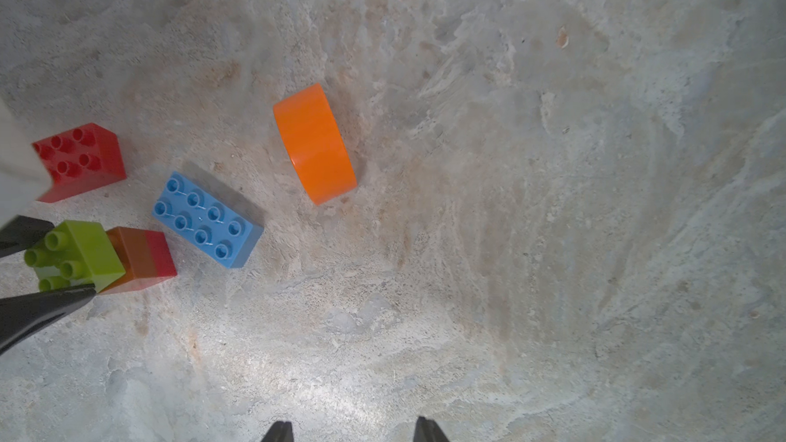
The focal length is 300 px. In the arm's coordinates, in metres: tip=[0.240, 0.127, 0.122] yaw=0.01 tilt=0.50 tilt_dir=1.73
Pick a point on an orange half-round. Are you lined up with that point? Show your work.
Orange half-round: pixel (307, 126)
Going straight down, the gripper lands at: (367, 345)
Error right in the image: about -0.033 m
Error up in the image: about 0.124 m
Image right, in the arm's axes = (cos(yaw), sin(yaw)) = (cos(0.01), sin(0.01)) = (1.000, 0.010)
Image up, in the arm's axes = (-sin(yaw), cos(yaw)) = (-0.010, 1.000)
Move = error right * image right + error up * image up = -0.033 * (1.000, 0.010) + 0.124 * (-0.010, 1.000) = (-0.034, 0.124) m
Target = tip + move = (0.240, 0.127) + (-0.034, 0.124) = (0.206, 0.251) m
Distance to move = sqrt((-0.034)^2 + 0.124^2) = 0.129 m
Lined up (within 0.02 m)? 0.129 >= 0.02, so no
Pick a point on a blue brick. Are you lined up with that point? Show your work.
Blue brick: pixel (219, 231)
Going straight down, the gripper lands at: (367, 345)
Error right in the image: about -0.095 m
Error up in the image: about 0.072 m
Image right, in the arm's axes = (cos(yaw), sin(yaw)) = (cos(0.01), sin(0.01)) = (1.000, 0.010)
Image up, in the arm's axes = (-sin(yaw), cos(yaw)) = (-0.010, 1.000)
Move = error right * image right + error up * image up = -0.095 * (1.000, 0.010) + 0.072 * (-0.010, 1.000) = (-0.096, 0.071) m
Target = tip + move = (0.240, 0.127) + (-0.096, 0.071) = (0.144, 0.198) m
Distance to move = sqrt((-0.096)^2 + 0.071^2) = 0.119 m
Lined up (within 0.02 m)? 0.119 >= 0.02, so no
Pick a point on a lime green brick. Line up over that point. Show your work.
Lime green brick: pixel (74, 257)
Going straight down, the gripper lands at: (367, 345)
Error right in the image: about -0.162 m
Error up in the image: about 0.055 m
Image right, in the arm's axes = (cos(yaw), sin(yaw)) = (cos(0.01), sin(0.01)) = (1.000, 0.010)
Image up, in the arm's axes = (-sin(yaw), cos(yaw)) = (-0.010, 1.000)
Move = error right * image right + error up * image up = -0.162 * (1.000, 0.010) + 0.055 * (-0.010, 1.000) = (-0.163, 0.053) m
Target = tip + move = (0.240, 0.127) + (-0.163, 0.053) = (0.077, 0.180) m
Distance to move = sqrt((-0.163)^2 + 0.053^2) = 0.171 m
Lined up before the move (within 0.02 m)? 0.171 >= 0.02, so no
